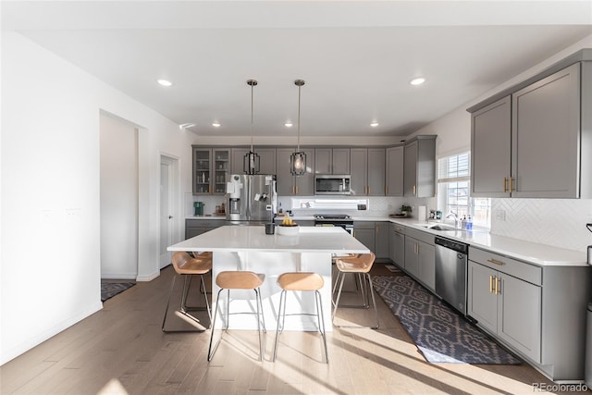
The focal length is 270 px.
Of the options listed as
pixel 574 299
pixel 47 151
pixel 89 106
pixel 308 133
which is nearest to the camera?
pixel 574 299

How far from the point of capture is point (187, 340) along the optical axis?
2.54m

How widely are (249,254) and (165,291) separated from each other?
1.85 metres

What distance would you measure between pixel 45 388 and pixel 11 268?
99 cm

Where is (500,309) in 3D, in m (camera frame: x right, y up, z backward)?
(1.78, -0.97, -2.38)

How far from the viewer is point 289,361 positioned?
2.24 meters

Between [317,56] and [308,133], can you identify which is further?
[308,133]

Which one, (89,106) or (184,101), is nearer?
(89,106)

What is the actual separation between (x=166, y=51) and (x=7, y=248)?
2112 millimetres

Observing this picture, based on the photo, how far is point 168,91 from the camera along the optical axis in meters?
3.51

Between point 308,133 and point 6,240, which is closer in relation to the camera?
point 6,240

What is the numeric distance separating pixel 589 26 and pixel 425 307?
2971 millimetres

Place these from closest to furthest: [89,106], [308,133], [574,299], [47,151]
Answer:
[574,299] → [47,151] → [89,106] → [308,133]

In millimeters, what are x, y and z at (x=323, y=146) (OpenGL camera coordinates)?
(579, 1080, -5809)

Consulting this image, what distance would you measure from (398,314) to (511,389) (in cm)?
121

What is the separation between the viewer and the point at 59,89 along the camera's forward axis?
2.68 m

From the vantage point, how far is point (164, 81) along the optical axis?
321 centimetres

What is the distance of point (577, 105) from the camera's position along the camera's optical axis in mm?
1971

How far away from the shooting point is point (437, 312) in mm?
3168

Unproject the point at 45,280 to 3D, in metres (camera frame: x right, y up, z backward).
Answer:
(-2.30, -0.76, -2.51)

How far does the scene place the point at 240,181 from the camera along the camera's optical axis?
5.31 m

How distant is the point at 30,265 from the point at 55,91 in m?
1.63

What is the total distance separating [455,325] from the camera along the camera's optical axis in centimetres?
285
